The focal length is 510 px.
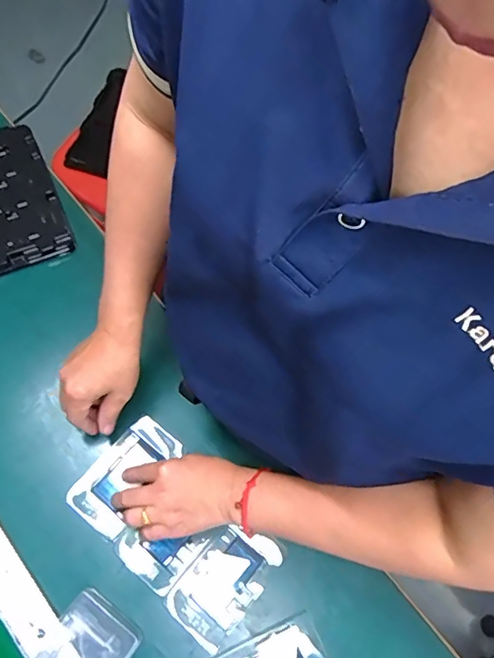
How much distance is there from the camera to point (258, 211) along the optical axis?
0.250 metres

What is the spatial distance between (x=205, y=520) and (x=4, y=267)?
1.343 feet

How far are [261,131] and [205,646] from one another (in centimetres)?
48.0

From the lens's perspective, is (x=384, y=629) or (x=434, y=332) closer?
(x=434, y=332)

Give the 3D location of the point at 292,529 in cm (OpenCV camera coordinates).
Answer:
(3.9, 17.6, 43.9)

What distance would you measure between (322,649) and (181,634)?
14.5 centimetres

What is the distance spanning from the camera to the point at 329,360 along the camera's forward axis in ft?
0.884

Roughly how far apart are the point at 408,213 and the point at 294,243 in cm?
6.7

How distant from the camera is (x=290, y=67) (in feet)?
0.719

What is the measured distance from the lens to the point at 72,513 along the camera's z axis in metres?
0.540

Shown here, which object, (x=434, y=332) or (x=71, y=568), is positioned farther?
(x=71, y=568)

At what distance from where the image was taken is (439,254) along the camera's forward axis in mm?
212

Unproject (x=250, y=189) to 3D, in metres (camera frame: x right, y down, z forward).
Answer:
(0.001, -0.067, 0.251)

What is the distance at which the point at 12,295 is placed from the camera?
0.651 meters

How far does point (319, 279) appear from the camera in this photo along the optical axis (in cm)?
24.8

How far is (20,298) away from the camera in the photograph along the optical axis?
653 mm

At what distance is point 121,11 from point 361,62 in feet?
3.858

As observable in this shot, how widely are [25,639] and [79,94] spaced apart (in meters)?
1.058

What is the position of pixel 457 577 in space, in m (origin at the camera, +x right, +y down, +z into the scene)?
(0.148, 0.176, 0.356)

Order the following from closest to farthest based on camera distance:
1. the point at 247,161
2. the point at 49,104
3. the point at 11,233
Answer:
1. the point at 247,161
2. the point at 11,233
3. the point at 49,104

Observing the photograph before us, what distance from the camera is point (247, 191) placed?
0.827 ft

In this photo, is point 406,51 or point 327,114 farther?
point 327,114

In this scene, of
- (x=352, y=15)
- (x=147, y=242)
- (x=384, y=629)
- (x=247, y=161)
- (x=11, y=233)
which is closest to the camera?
(x=352, y=15)
